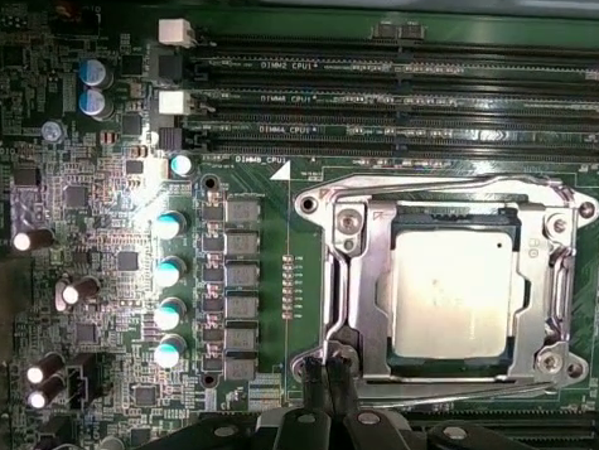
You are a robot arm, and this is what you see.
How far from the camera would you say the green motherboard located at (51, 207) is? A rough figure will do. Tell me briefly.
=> From the viewpoint of this photo, the green motherboard located at (51, 207) is 0.16 m away.
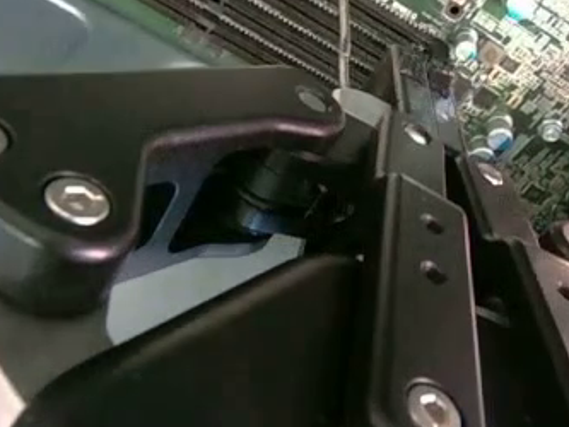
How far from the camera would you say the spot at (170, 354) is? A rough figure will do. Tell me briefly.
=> From the viewpoint of this photo, the spot at (170, 354) is 0.07 m away.
